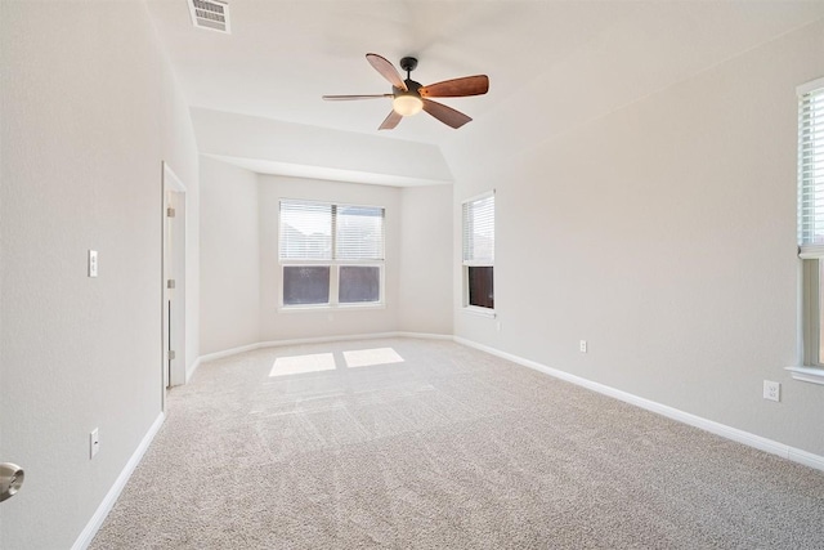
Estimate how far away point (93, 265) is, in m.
1.664
